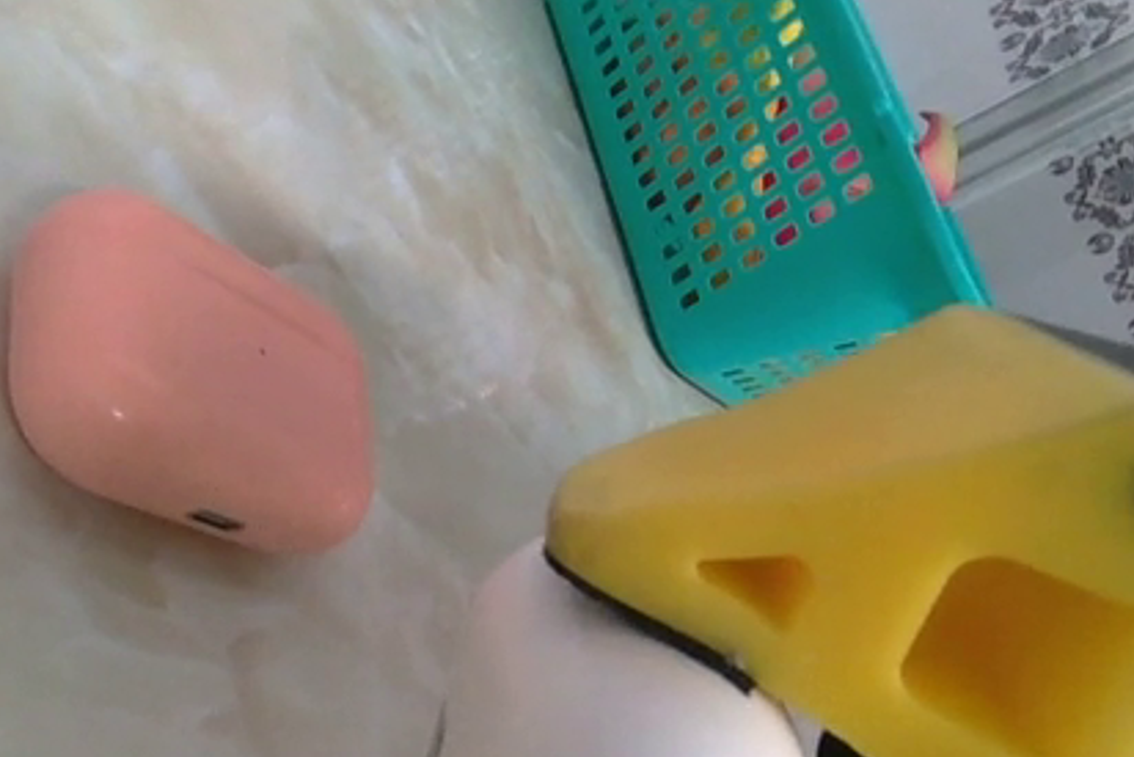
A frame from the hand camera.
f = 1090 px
* **the salmon-pink charging case seen at (180,384) camera depth:** 14 centimetres.
* **width across the salmon-pink charging case seen at (180,384):** 6 centimetres.
